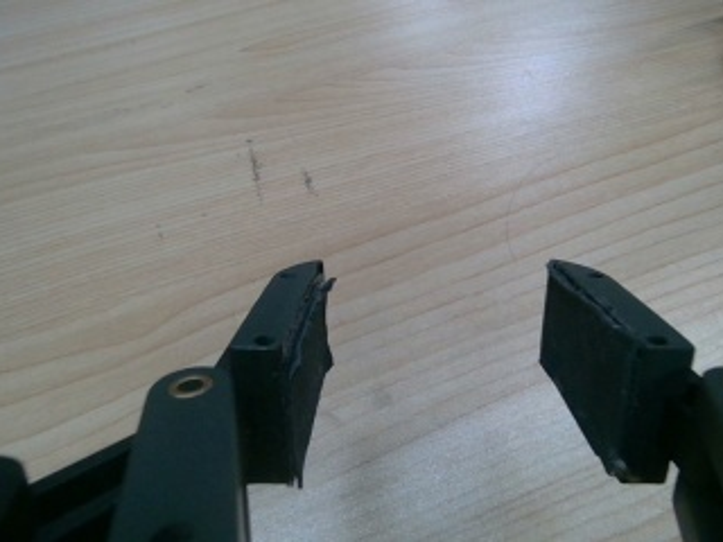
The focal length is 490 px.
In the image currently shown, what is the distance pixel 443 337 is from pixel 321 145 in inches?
4.35

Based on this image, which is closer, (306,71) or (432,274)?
(432,274)

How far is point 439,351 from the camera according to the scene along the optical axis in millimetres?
158

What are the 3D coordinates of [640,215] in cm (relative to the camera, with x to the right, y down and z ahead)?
(10.5, -2.1, 18.0)

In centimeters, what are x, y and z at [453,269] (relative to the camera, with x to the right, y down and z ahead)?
(3.3, 0.0, 17.6)

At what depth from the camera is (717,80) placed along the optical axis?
0.22m

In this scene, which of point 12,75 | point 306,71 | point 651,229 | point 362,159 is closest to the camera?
point 651,229

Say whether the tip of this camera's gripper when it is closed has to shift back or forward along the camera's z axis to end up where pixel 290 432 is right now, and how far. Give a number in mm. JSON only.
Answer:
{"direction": "back", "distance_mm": 39}

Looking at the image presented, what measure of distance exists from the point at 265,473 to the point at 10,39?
0.36 meters

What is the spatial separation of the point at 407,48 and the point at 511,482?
0.724 ft

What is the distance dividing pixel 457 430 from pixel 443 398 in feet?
0.03

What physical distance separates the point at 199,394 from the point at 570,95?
221 mm

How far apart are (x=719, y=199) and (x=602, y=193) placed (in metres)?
0.04

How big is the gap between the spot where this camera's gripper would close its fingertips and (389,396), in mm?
50

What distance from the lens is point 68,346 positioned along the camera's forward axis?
17.7cm

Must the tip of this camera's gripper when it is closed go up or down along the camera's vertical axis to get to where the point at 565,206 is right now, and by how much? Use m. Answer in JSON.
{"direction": "up", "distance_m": 0.032}

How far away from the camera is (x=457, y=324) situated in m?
0.16

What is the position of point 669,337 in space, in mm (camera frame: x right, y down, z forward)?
(46, 10, 71)

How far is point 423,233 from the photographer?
0.19 m

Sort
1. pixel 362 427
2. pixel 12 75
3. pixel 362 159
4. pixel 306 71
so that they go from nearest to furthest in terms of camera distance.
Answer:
pixel 362 427
pixel 362 159
pixel 306 71
pixel 12 75

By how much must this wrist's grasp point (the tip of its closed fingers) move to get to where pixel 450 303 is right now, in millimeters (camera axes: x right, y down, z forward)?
(16, 4, 55)

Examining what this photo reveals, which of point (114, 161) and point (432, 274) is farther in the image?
point (114, 161)

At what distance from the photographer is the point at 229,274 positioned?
187mm

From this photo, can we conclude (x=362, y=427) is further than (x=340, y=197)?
No

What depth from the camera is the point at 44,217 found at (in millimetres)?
217

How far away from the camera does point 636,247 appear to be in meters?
0.17

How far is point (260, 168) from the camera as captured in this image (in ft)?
0.72
